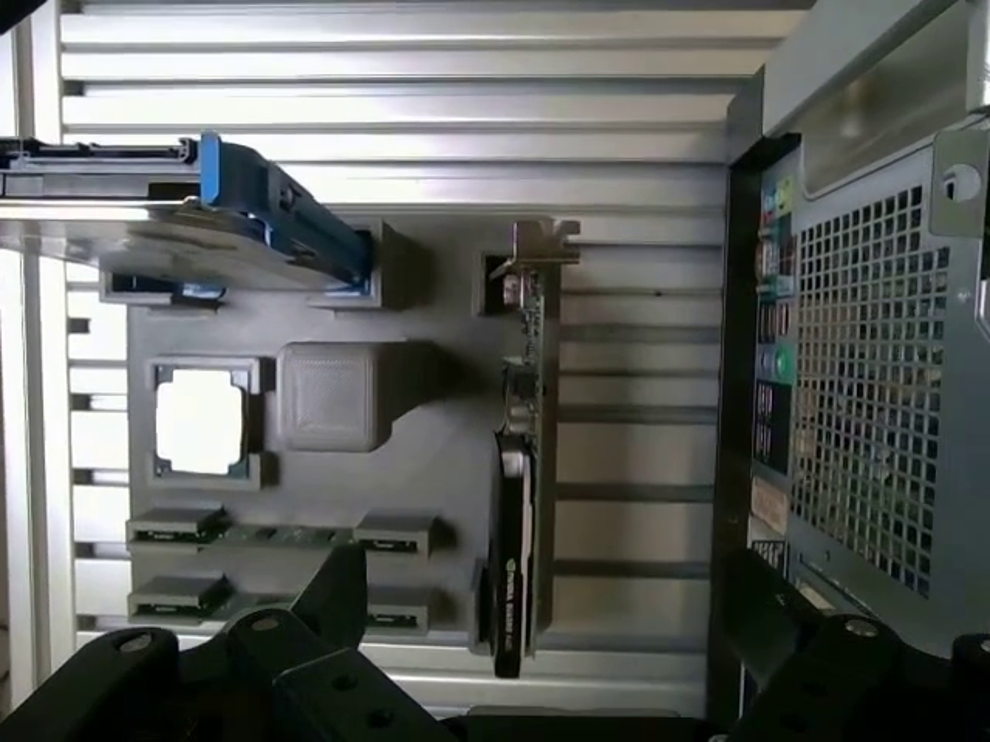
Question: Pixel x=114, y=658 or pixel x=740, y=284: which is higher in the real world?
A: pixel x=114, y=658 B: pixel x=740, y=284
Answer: A

